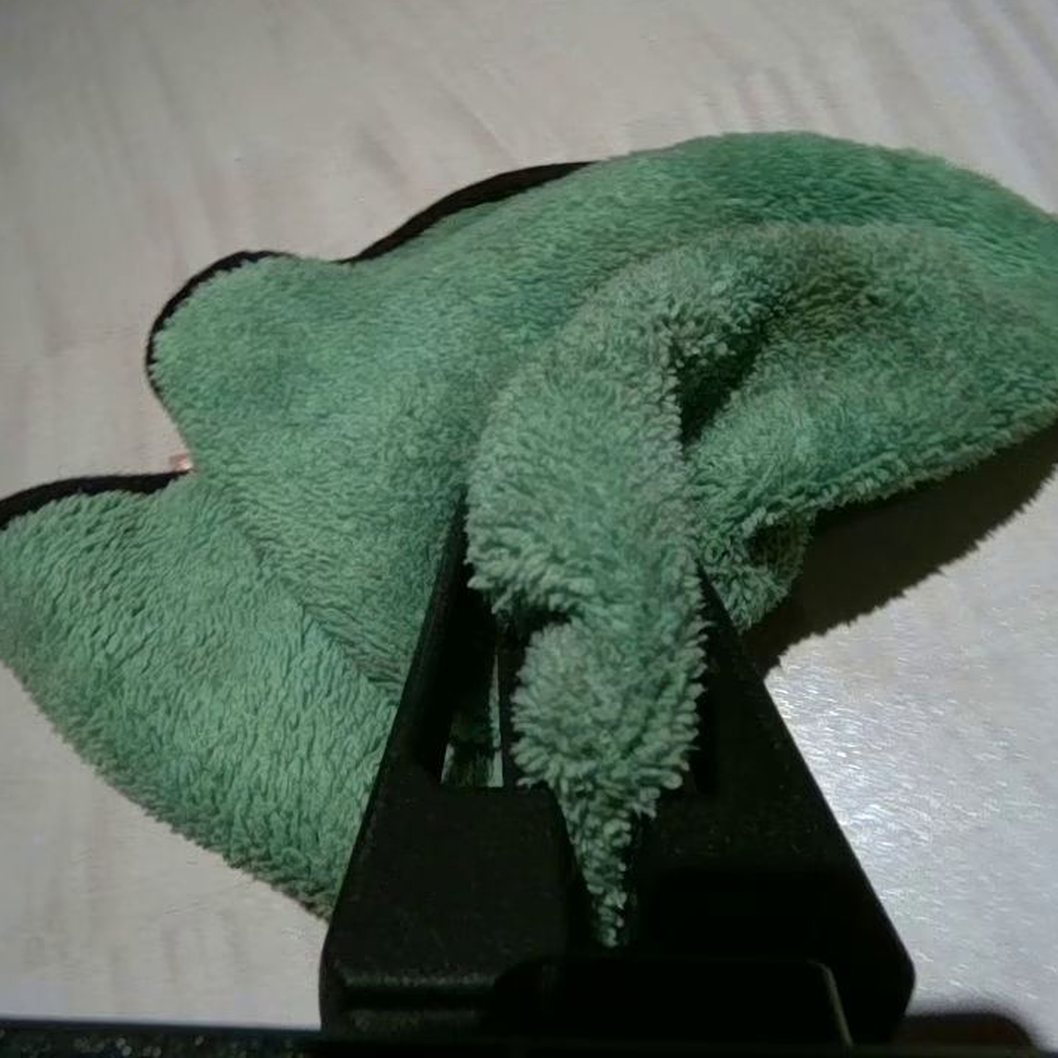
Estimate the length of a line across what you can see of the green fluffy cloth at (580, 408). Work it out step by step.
Actual span ≈ 13.7 cm
Edge pixels: (196, 838), (822, 138)
Apparent span = sqrt((822 - 196)^2 + (838 - 138)^2) = 939 px
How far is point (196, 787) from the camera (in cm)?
13.6
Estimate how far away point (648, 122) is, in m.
0.21
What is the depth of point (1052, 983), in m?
0.13
